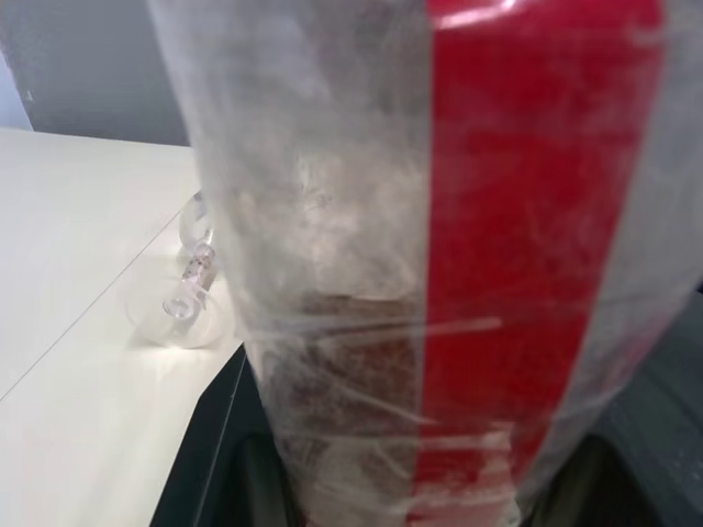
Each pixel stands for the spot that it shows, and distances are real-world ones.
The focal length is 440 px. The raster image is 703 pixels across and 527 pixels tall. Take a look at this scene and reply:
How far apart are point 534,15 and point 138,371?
0.319 m

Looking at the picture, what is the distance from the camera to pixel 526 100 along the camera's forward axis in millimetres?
98

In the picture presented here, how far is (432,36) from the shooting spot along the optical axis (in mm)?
95

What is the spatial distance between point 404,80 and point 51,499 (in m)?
0.280

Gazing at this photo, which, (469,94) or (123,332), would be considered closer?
(469,94)

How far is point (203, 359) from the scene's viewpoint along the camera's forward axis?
12.59 inches

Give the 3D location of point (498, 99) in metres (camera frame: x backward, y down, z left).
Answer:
(-0.101, -0.039, -0.034)

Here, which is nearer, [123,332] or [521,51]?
[521,51]

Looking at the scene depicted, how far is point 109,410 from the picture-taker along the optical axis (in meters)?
0.283

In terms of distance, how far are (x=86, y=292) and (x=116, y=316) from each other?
46 mm

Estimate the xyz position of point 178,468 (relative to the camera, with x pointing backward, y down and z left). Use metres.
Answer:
(-0.061, 0.029, 0.024)

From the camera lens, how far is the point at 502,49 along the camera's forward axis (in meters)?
0.084

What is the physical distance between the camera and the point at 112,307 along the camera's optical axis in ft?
1.170

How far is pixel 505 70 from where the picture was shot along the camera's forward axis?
0.282 ft

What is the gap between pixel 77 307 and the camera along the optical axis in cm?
35.3

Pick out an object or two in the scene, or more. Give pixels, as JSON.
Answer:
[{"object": "red label strip", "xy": [526, 220]}, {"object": "wine glass", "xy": [180, 314]}]

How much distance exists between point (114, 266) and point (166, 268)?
49mm

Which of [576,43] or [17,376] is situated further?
[17,376]
